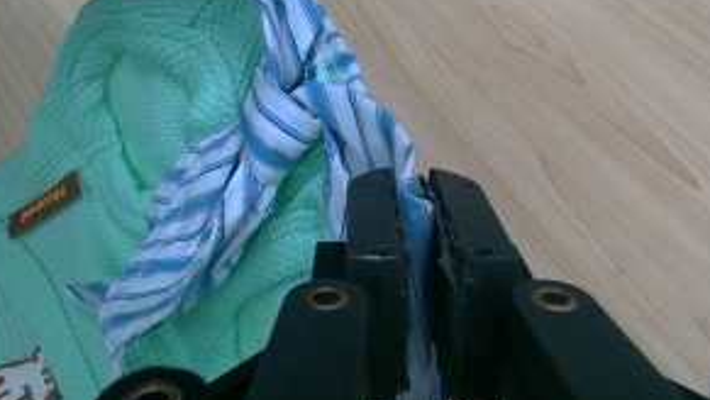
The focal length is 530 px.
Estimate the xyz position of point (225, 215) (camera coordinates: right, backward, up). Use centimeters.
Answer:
(-2.5, -10.5, -0.3)

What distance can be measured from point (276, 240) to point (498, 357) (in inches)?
2.22

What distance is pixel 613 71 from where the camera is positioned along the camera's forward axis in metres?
0.26

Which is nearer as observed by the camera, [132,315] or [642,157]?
[132,315]

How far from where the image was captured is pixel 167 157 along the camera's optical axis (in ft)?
0.45

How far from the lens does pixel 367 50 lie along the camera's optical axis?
25.1 centimetres

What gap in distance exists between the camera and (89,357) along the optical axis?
174mm

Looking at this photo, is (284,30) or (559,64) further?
(559,64)

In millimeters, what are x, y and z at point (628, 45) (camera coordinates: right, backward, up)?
(142, -269, 81)

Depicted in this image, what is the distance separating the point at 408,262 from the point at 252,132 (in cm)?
4.0

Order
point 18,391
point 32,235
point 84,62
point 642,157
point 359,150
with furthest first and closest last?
point 642,157 > point 32,235 > point 18,391 > point 84,62 > point 359,150

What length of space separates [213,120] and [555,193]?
16.4 cm

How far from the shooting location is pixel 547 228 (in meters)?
0.22

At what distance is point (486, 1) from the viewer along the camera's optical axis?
0.893 feet

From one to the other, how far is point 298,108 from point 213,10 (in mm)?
46

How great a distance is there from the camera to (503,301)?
0.239ft

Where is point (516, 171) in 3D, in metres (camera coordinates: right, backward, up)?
(0.071, -0.232, 0.013)

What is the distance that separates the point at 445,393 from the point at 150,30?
0.323 feet

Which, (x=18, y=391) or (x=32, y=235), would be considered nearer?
(x=18, y=391)

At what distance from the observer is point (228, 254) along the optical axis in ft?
0.37

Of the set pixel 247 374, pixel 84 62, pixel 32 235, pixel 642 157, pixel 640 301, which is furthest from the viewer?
pixel 642 157

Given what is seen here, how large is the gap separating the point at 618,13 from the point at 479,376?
0.27m

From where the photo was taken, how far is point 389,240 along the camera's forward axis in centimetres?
7.7
